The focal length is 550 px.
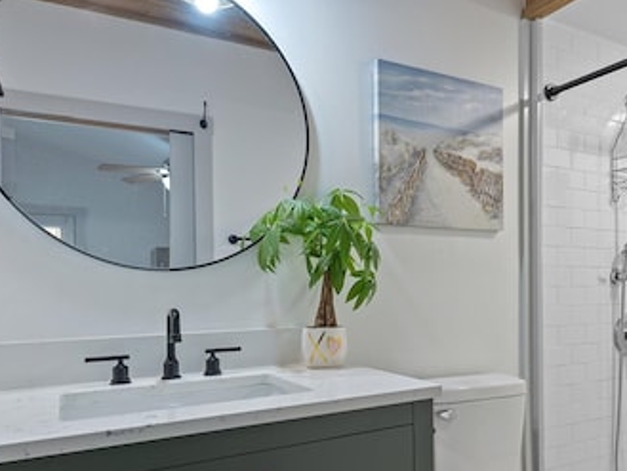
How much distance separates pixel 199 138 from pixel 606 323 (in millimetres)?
1783

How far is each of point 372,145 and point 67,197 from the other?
2.99ft

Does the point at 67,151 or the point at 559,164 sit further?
the point at 559,164

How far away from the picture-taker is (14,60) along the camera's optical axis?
1.61m

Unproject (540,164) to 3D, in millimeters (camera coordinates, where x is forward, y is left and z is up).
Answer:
(2124, -925, 289)

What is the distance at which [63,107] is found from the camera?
5.36 ft

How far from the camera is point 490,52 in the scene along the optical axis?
2.18 metres

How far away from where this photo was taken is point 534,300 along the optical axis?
82.3 inches

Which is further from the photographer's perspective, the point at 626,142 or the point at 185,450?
the point at 626,142

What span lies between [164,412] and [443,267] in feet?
3.91

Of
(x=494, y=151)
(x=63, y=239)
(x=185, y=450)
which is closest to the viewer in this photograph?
(x=185, y=450)

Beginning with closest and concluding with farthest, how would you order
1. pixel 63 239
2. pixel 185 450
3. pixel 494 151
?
pixel 185 450 → pixel 63 239 → pixel 494 151

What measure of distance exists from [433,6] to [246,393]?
5.07ft

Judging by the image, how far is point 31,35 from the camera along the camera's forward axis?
5.32ft

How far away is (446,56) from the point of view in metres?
2.09

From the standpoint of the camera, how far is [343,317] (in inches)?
71.9

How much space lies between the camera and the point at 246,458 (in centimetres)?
108

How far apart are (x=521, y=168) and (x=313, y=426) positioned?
58.9 inches

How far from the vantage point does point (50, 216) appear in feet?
5.22

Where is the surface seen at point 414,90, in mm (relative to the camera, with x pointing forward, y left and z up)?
(1985, -374, 515)

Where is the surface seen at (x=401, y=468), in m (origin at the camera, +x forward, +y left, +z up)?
(1.21, -0.20, -0.54)

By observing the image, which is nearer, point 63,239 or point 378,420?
point 378,420

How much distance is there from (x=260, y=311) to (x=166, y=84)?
2.30 feet
